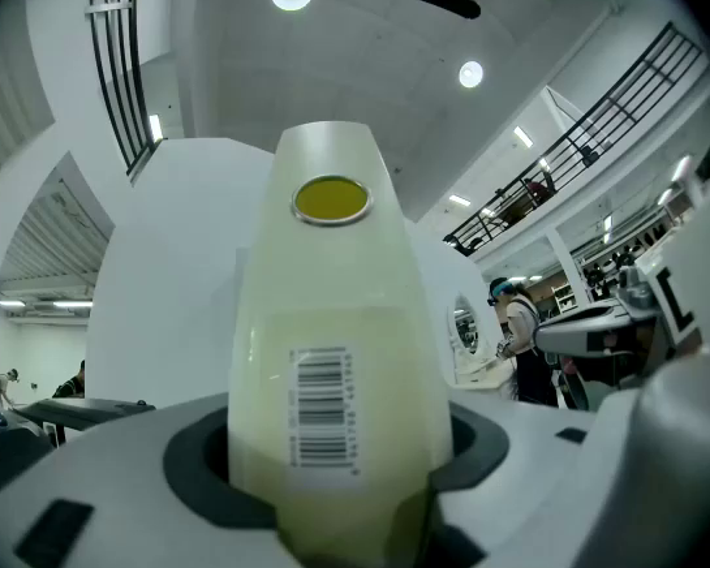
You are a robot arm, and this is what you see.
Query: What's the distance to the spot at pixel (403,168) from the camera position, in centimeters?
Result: 457.8 cm
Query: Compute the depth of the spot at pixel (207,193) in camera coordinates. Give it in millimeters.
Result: 1128 mm
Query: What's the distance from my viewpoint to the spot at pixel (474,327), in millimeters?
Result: 1969 mm
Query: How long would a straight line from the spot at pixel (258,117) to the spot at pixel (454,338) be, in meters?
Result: 4.751 m
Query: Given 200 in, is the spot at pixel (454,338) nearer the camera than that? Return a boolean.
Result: True
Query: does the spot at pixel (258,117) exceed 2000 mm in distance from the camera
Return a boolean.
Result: True
